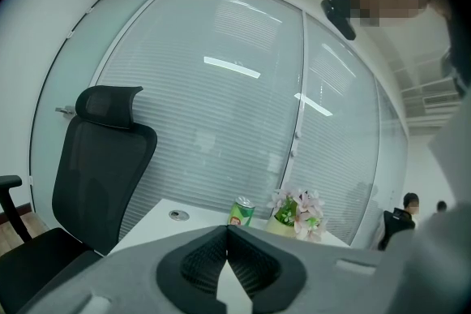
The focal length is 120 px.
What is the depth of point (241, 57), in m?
0.474
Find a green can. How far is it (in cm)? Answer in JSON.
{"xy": [242, 208], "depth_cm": 32.1}
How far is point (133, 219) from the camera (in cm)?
48.2
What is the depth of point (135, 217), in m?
0.484
